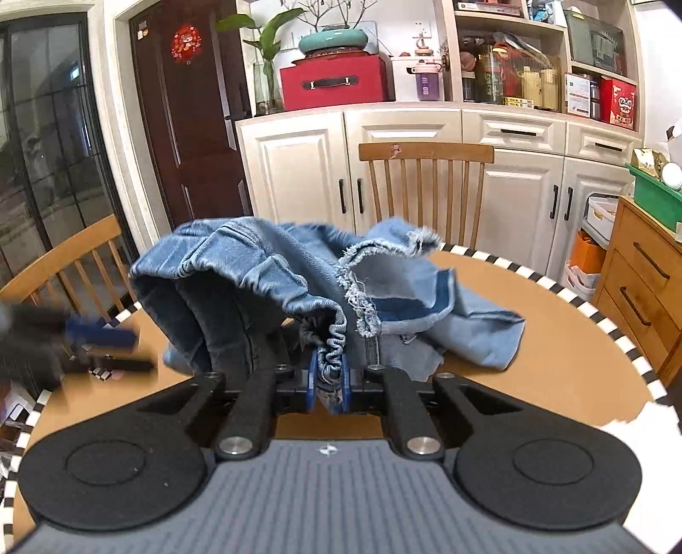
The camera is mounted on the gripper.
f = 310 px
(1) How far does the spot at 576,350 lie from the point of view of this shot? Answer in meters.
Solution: 0.320 m
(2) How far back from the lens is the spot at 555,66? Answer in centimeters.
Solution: 76.1 cm
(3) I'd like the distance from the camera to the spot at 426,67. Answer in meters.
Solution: 0.898 m
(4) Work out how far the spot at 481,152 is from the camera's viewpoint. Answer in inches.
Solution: 35.4 in
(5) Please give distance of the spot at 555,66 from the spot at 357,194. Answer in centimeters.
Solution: 99.1 cm
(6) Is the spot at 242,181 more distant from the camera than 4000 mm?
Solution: no
